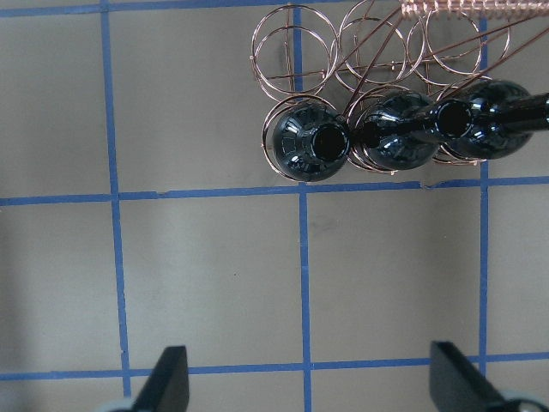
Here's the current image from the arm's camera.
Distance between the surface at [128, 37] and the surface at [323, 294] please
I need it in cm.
41.6
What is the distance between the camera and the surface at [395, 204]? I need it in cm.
51.8
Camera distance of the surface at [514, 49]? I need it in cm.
50.3
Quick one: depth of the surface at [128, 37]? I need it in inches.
19.6
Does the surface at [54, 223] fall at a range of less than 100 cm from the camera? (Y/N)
Y
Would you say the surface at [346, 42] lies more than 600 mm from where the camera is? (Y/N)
N
